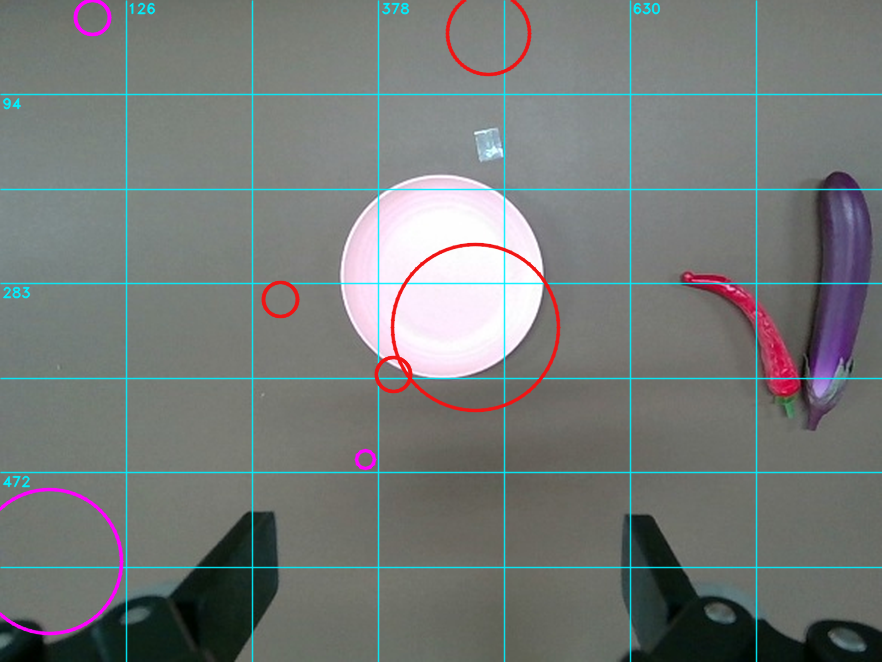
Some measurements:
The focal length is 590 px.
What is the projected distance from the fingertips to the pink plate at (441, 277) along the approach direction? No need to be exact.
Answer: 0.43 meters
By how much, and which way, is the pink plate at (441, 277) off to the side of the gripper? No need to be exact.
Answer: 0.04 meters to the left
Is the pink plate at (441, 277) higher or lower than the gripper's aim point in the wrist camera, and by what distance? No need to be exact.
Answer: 0.05 meters up
